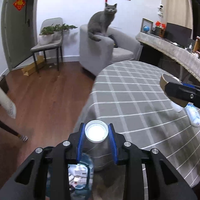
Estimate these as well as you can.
which is deeper the bin at (81,174) or the wood floor at (48,98) the wood floor
which is deeper the checked tablecloth at (135,98) or the white plastic lid at (96,132) the checked tablecloth
which is deeper the surface at (26,100) or the surface at (123,160) the surface at (26,100)
which is deeper the surface at (159,53) or the surface at (68,159) the surface at (159,53)
